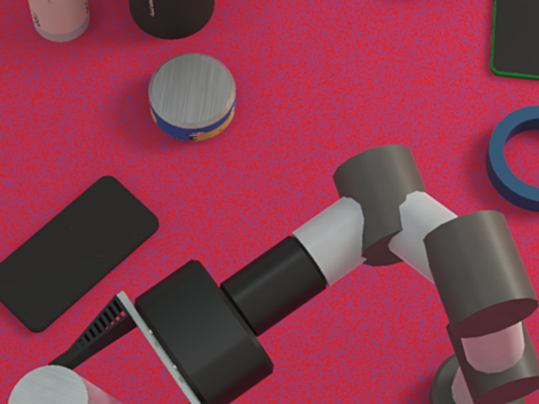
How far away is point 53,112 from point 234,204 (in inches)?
8.10

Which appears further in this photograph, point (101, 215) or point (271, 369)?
point (101, 215)

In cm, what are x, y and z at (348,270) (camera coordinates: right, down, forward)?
(5.8, 5.0, 108.3)

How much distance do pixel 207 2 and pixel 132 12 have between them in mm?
79

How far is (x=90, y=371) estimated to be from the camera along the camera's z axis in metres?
1.350

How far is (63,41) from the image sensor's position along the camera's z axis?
4.926 feet

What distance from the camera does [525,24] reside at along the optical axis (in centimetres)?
150.9

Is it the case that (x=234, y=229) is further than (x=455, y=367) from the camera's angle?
Yes

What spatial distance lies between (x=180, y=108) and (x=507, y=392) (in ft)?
1.422

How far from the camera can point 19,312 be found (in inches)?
53.75

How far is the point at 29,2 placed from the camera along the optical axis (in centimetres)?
147.4

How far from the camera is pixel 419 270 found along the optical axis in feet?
3.468

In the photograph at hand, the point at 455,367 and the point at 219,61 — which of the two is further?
the point at 219,61

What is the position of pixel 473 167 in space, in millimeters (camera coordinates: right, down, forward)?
(199, -34, 1447)

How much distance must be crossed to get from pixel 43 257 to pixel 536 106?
498mm

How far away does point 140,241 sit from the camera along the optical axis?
139.9 centimetres

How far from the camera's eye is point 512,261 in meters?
1.016
